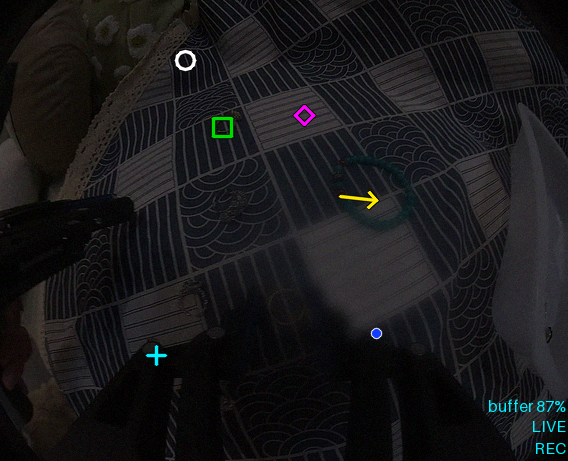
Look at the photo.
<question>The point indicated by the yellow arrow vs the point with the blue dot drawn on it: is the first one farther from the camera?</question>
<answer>Yes.</answer>
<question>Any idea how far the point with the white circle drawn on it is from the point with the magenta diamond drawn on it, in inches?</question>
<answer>About 7.0 inches.</answer>
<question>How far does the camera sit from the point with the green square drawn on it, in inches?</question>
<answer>About 7.1 inches.</answer>
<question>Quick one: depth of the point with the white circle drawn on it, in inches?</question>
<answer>About 7.3 inches.</answer>
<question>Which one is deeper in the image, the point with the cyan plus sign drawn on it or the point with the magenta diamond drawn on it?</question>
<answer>The point with the magenta diamond drawn on it.</answer>
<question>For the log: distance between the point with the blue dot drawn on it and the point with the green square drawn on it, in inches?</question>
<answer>About 8.1 inches.</answer>
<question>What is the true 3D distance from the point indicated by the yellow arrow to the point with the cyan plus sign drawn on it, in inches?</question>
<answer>About 6.0 inches.</answer>
